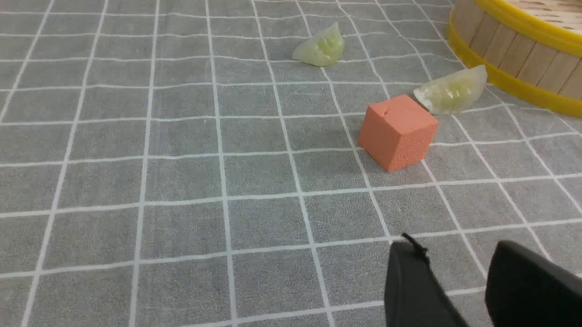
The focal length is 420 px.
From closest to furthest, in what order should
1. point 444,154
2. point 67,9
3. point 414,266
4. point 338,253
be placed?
1. point 414,266
2. point 338,253
3. point 444,154
4. point 67,9

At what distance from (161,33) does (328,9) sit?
190 millimetres

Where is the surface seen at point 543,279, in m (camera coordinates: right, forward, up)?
(0.057, 0.095, -0.026)

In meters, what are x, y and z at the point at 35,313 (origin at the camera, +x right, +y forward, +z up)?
(-0.119, 0.195, -0.070)

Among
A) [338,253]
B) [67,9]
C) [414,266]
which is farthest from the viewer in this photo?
[67,9]

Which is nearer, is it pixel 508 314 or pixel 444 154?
pixel 508 314

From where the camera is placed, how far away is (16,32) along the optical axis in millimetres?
360

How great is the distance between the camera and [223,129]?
304 mm

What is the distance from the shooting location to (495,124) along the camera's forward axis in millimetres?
356

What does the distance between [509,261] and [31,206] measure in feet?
0.787

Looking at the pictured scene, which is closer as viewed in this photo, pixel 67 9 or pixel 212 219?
pixel 212 219

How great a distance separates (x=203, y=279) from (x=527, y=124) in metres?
0.306

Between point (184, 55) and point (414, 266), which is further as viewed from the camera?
point (184, 55)

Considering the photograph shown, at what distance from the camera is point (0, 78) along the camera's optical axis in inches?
12.31

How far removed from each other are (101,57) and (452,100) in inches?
11.58

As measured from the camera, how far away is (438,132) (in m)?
0.337

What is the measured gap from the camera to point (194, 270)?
0.221 meters

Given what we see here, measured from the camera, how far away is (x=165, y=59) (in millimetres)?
359

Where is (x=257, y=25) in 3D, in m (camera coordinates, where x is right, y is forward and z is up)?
(-0.034, 0.425, 0.139)

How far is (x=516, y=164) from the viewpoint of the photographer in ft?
1.058

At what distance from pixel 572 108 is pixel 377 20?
0.215 meters

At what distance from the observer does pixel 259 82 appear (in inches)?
13.91
